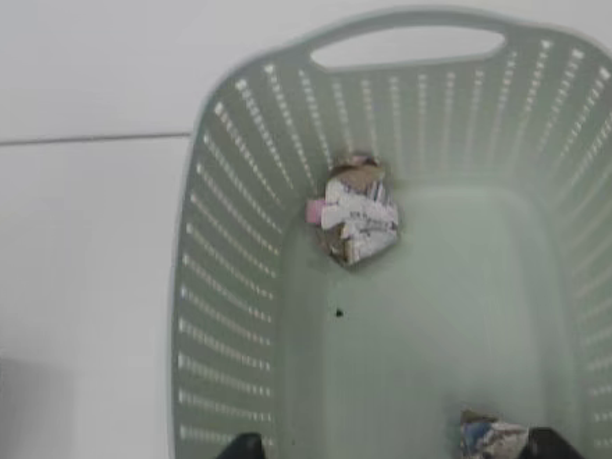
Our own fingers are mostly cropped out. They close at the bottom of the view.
1. How far sideways must you move the gripper to be aligned with the basket at (527, 302)?
Right by 6.3 cm
2. How far in front of the end effector tip, along its axis, is the basket at (527, 302)?
17.1 cm
